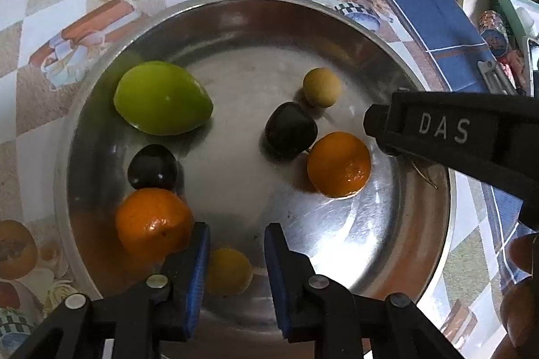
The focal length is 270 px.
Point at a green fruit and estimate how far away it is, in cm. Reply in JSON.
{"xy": [158, 97], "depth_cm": 13.2}
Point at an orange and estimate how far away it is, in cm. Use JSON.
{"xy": [338, 161], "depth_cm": 13.5}
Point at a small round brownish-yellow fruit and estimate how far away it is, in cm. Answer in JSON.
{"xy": [321, 83], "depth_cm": 15.9}
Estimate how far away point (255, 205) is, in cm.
15.5
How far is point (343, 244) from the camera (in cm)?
15.4
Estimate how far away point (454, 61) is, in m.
0.22
